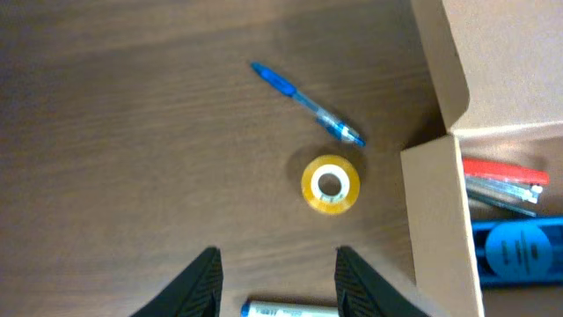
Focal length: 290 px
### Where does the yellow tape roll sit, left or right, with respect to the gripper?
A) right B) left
A

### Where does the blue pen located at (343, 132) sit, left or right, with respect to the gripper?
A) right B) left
A

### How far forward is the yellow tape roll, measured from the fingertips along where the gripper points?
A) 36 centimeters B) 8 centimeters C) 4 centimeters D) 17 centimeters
D

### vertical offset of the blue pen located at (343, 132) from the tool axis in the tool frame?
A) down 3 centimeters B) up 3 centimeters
A

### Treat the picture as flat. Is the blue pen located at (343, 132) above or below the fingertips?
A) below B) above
B

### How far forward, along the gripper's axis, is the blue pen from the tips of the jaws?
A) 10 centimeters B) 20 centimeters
B

